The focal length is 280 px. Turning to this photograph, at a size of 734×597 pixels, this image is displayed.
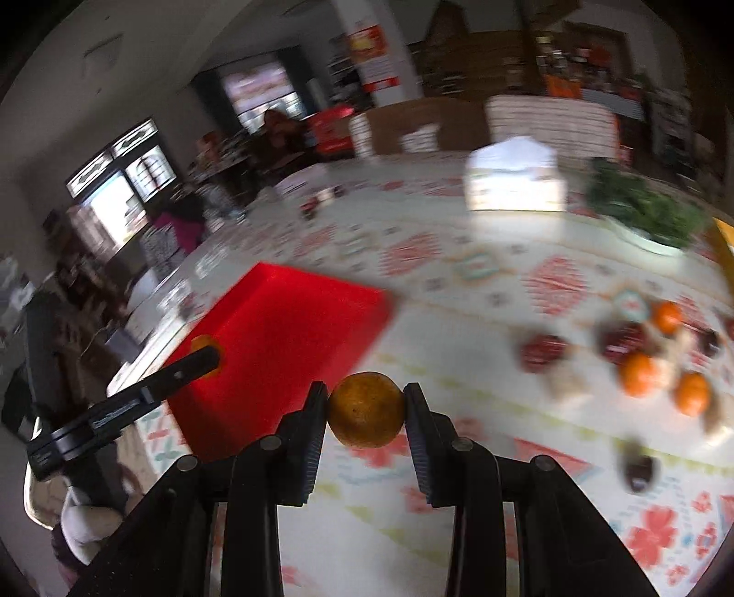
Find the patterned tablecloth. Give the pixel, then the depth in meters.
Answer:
(482,368), 0.207 meters

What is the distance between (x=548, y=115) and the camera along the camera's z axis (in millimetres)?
501

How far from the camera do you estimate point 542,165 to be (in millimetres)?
289

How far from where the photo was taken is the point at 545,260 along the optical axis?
25.7 cm

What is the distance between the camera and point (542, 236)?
0.28 metres

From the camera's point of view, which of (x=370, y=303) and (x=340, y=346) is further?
(x=370, y=303)

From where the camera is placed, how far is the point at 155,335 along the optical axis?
389mm

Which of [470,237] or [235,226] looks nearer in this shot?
[470,237]

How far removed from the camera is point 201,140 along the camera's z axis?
3.04m

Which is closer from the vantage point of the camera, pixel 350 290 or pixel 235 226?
pixel 350 290

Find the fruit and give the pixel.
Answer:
(642, 363)

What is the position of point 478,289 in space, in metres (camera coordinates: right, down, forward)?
(0.115, -0.028, 0.263)

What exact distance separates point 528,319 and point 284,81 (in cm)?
659.6

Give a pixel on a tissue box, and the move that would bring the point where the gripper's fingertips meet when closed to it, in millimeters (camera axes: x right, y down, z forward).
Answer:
(514,184), offset (197, -210, 170)

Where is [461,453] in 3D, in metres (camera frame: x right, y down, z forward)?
(0.028, 0.038, 0.069)

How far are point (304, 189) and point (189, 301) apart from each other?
0.42m

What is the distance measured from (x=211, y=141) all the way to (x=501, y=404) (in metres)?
4.49

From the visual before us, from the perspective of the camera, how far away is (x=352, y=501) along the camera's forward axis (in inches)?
6.63

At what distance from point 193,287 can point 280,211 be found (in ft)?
0.89

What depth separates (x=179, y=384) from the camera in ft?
0.53
